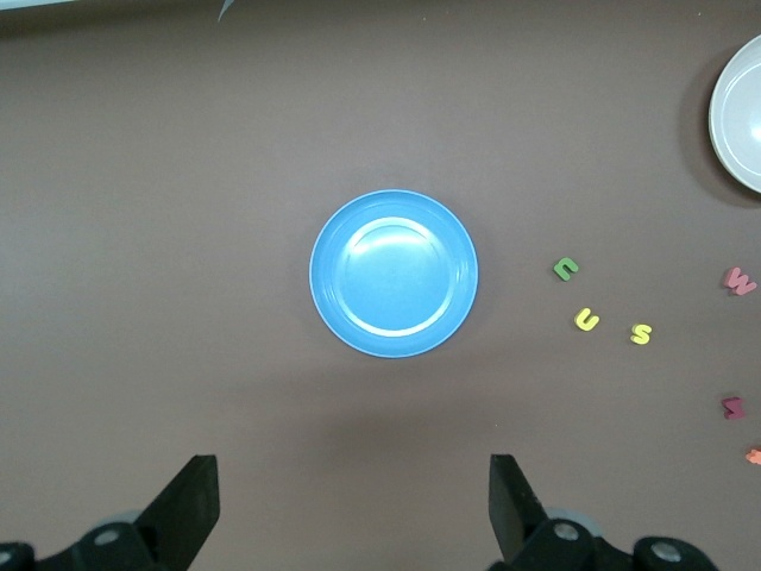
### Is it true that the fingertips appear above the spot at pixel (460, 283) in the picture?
No.

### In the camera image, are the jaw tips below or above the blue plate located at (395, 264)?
Below.

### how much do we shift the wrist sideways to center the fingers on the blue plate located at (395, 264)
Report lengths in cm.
2.3 centimetres right.

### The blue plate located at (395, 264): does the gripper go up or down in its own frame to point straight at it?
Up.

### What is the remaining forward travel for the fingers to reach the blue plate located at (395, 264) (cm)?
About 40.1 centimetres.

